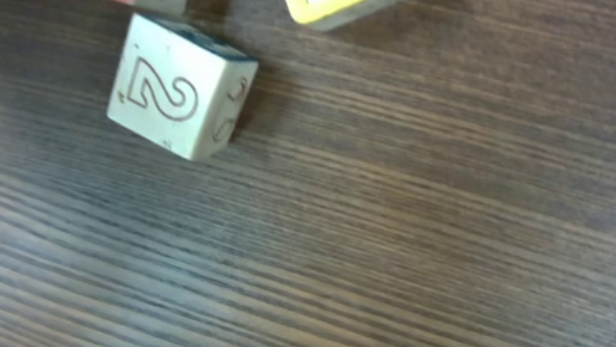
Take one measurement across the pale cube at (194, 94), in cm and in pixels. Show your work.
True size ≈ 3.6 cm
Opposite edges: (119, 64), (239, 113)
Size in the image = √((239 - 119)² + (113 - 64)²) = 130 px
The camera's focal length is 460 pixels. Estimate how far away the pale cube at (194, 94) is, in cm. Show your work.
Distance from the camera = focal length × true size / size in the image = 460 × 3.6 / 130 = 12.7 cm
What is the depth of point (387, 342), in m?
0.17
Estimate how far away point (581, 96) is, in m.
0.13
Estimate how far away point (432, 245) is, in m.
0.15
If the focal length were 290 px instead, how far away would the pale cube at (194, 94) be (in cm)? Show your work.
Distance from the camera = focal length × true size / size in the image = 290 × 3.6 / 130 = 8.0 cm
